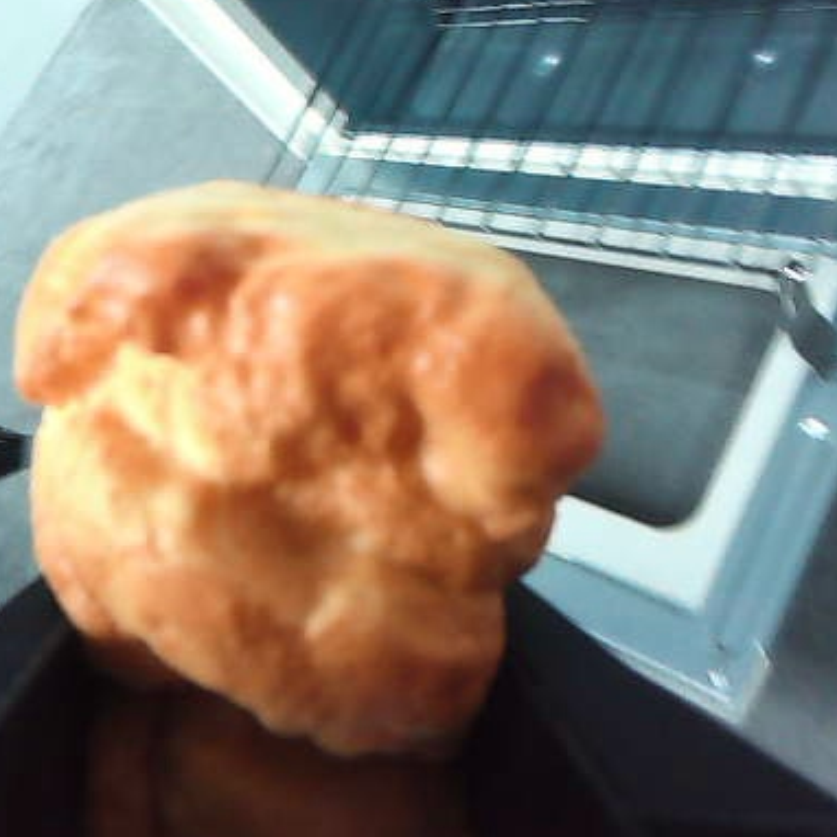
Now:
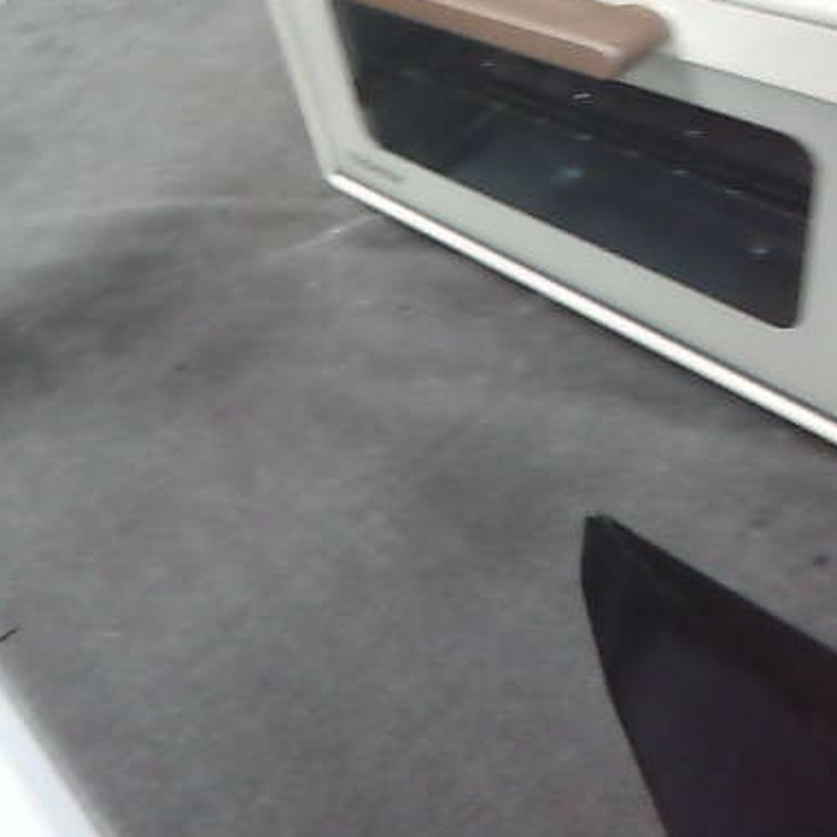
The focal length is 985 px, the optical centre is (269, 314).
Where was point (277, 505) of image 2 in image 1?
hidden
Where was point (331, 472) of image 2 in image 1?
hidden
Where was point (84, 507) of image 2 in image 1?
hidden
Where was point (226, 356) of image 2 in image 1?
hidden
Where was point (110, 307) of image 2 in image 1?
hidden
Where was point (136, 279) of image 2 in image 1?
hidden
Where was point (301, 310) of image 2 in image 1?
hidden
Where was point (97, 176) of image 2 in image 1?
hidden
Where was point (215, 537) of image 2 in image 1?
hidden
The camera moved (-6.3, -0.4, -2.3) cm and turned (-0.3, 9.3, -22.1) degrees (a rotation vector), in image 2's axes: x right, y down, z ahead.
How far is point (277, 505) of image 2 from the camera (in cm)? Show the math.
Match in image 1: hidden, so can't triangulate
Estimated depth ≈ 44.1 cm
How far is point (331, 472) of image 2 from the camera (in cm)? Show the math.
Match in image 1: hidden, so can't triangulate
Estimated depth ≈ 44.5 cm
